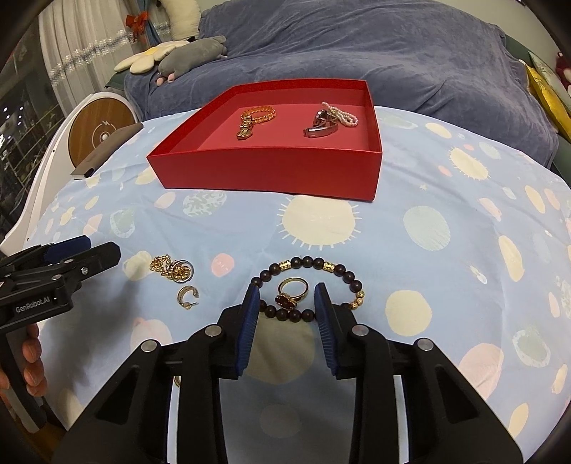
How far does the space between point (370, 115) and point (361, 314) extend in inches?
8.78

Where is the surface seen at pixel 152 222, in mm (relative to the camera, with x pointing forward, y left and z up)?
(204, 141, 10)

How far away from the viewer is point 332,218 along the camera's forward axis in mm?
177

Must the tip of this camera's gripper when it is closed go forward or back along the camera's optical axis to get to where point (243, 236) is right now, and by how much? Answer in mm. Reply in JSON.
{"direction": "forward", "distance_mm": 48}

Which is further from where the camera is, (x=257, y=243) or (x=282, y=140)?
(x=282, y=140)

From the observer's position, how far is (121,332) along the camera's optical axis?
13.0 cm

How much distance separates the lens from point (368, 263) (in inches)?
5.83

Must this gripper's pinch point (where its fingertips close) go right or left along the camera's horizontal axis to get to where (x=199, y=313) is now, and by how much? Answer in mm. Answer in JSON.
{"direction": "left", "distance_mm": 62}

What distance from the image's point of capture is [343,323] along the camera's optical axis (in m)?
0.085

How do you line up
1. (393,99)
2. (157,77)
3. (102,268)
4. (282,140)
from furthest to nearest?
(157,77) → (393,99) → (282,140) → (102,268)

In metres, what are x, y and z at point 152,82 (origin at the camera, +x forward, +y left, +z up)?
(0.853, 0.746, 0.840)

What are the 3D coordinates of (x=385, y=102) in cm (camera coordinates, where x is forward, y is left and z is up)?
(59.8, -34.2, 43.9)

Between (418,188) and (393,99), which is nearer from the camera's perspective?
(418,188)

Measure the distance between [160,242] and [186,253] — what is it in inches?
1.48

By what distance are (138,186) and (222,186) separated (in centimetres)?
15.0

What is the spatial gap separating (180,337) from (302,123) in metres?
0.295

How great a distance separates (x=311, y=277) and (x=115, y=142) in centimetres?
56.5

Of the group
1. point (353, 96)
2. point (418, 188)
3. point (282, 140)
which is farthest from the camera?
point (353, 96)

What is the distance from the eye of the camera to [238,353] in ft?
0.220

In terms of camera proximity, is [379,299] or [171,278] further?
[171,278]

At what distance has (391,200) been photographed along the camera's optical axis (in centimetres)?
18.1

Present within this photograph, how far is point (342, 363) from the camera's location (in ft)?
0.209

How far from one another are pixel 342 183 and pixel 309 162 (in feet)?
0.105

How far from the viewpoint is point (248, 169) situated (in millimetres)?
186

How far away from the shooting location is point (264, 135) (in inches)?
10.98

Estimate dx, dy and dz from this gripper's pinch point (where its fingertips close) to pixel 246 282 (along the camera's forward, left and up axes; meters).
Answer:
(0.022, 0.028, 0.001)

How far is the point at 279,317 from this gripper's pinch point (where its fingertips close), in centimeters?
1.8
